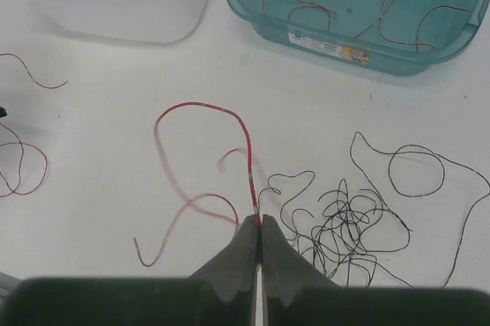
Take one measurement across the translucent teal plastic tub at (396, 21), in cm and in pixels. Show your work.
True size ≈ 31.1 cm
Edges: (250, 22), (481, 22)
Size in the image = 481 - 250 = 231 px
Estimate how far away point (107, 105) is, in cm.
59.3
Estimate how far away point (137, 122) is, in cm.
57.4
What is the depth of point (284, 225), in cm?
49.1
